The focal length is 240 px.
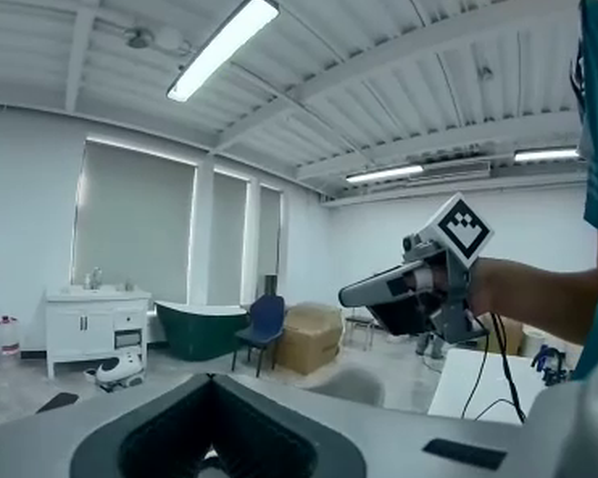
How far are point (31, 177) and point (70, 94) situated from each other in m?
0.993

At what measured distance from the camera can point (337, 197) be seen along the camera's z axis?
18.568ft

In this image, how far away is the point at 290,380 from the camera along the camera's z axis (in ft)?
7.816

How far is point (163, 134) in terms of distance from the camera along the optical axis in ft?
8.428

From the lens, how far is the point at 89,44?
1202mm

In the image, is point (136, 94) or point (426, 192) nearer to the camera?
point (136, 94)

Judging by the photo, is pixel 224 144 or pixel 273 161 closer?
pixel 224 144

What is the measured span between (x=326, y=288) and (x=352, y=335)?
59.78 inches

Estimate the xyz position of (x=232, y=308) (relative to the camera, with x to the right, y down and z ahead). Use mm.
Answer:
(-887, 978, 3234)

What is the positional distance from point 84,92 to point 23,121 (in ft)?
2.569

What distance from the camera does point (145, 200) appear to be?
8.717ft

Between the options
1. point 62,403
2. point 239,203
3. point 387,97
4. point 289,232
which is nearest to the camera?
point 62,403

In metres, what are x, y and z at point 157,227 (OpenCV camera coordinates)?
(-1.804, -0.170, 2.774)

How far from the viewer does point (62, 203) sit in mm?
1774

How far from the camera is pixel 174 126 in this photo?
8.818 ft

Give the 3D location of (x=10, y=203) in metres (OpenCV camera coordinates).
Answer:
(-2.760, -0.435, 1.295)

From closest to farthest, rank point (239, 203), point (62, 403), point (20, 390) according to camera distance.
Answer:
point (62, 403)
point (20, 390)
point (239, 203)

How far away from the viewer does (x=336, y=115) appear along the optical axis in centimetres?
292.8

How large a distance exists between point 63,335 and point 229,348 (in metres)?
1.925

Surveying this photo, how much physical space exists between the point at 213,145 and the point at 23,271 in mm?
2869

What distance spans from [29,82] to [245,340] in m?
3.616

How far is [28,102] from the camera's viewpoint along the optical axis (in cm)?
128.2
